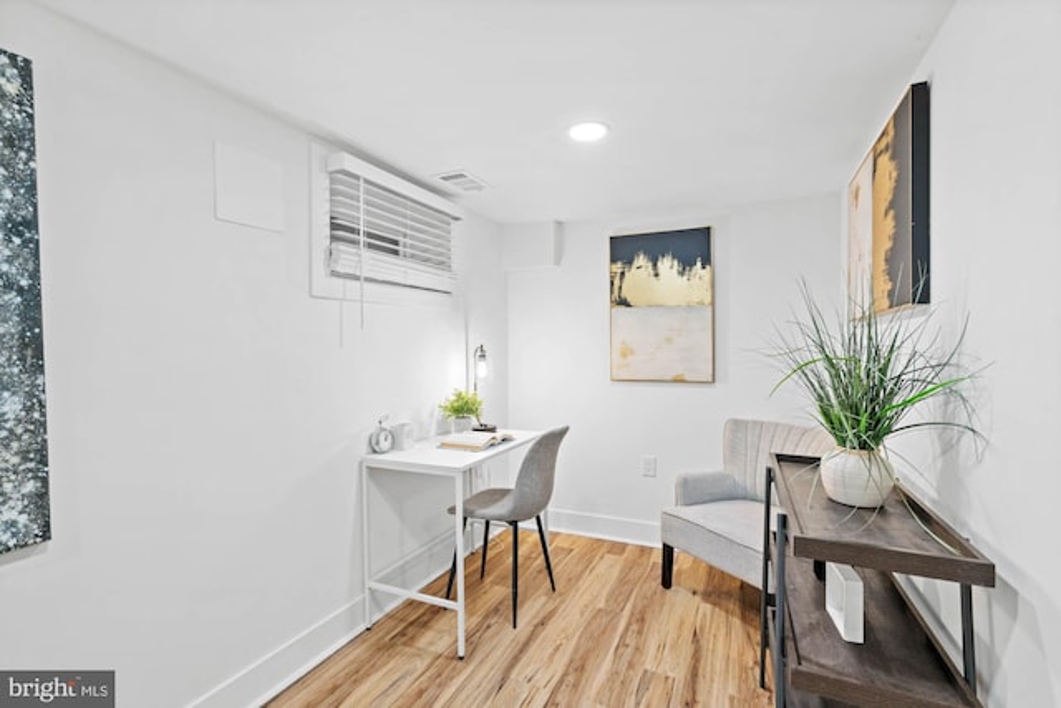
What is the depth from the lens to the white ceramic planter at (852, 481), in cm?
133.4
